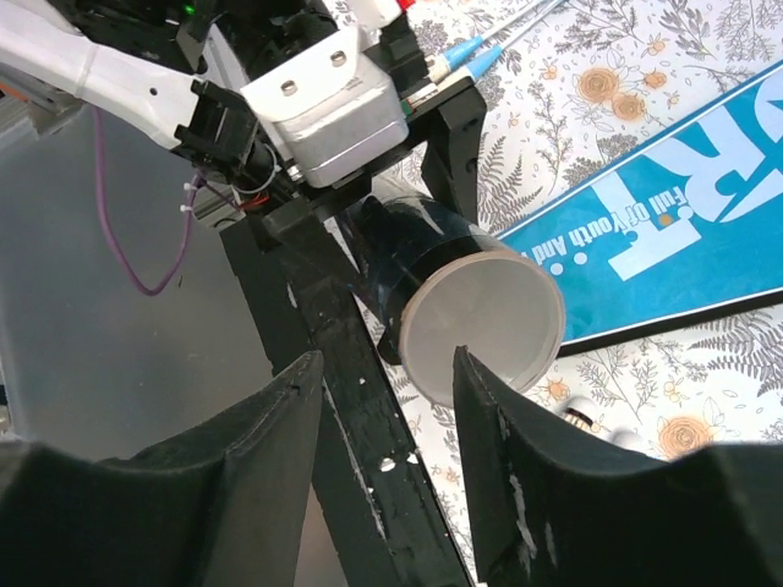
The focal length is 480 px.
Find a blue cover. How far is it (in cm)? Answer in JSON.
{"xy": [673, 232], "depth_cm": 45.0}
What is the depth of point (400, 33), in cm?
16.3
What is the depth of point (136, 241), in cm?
63.3
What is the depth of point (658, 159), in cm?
46.6
